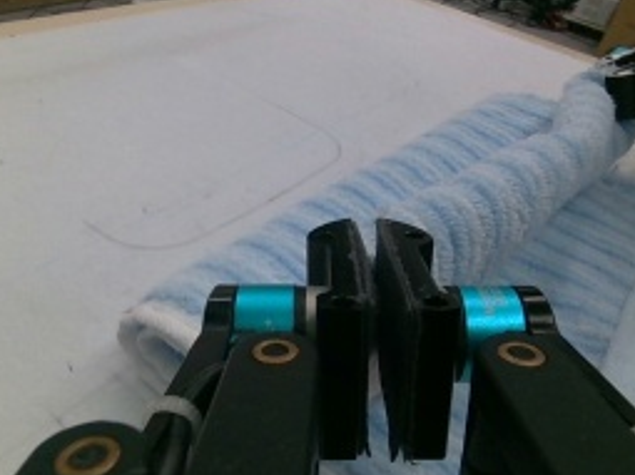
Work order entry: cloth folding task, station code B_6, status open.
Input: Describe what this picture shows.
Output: A black robotic gripper with teal parts is in front of a blue and white striped towel on a white surface, with part of another device holding the towel at the right.
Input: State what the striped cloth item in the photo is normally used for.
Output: Drying things
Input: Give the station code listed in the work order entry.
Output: B_6
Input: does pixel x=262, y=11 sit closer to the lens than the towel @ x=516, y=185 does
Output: no
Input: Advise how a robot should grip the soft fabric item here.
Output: Pinch an edge or fold gently
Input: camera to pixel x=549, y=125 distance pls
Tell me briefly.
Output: Maybe 28.5 centimeters.
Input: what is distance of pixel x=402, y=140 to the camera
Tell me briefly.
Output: It's about 31.7 centimeters away.
